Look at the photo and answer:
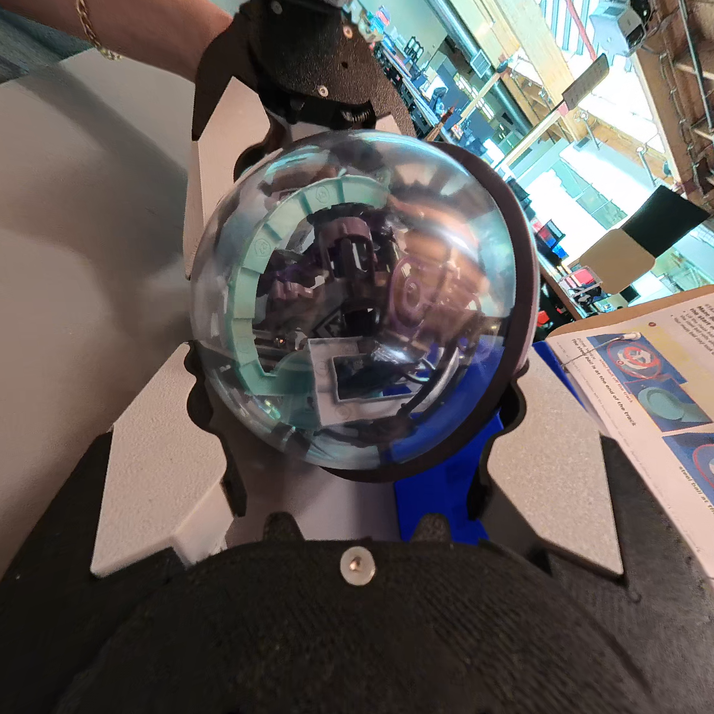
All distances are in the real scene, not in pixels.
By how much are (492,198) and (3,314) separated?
0.699 ft

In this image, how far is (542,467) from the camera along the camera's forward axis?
0.070 meters

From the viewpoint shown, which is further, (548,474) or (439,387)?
(439,387)

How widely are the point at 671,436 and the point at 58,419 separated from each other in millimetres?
463

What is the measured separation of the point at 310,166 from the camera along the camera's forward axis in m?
0.107

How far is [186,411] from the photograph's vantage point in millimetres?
85

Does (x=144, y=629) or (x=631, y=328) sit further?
(x=631, y=328)

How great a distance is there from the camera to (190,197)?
0.482ft

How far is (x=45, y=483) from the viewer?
0.118 meters

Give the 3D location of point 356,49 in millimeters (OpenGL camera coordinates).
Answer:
(0, 178, -174)

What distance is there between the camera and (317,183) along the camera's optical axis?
105 millimetres

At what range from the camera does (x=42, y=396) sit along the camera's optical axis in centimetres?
13.0

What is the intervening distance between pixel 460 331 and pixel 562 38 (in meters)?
7.546

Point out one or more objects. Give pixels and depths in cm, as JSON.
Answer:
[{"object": "ball", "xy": [359, 309], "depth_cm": 9.9}]

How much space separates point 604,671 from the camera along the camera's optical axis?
4.0 cm

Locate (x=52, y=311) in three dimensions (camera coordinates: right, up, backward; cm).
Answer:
(-15.2, 2.2, -14.9)

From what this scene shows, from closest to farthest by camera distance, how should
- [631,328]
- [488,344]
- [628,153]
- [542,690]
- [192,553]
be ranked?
[542,690], [192,553], [488,344], [631,328], [628,153]

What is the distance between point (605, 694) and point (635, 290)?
673.4 centimetres
